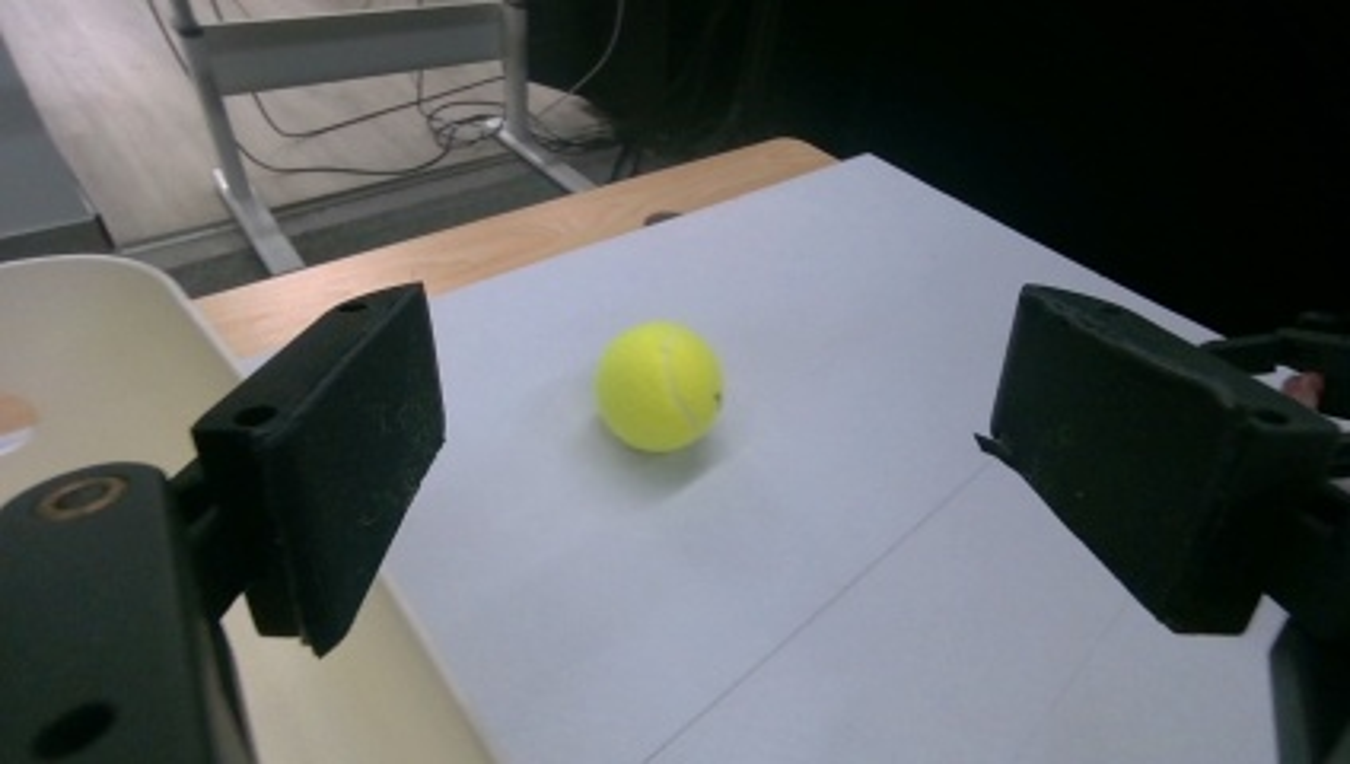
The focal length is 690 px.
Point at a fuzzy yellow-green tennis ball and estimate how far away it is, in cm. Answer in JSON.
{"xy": [657, 374], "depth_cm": 32.8}
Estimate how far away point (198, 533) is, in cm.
6.4
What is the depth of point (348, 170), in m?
1.87
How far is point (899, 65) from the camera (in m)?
1.35
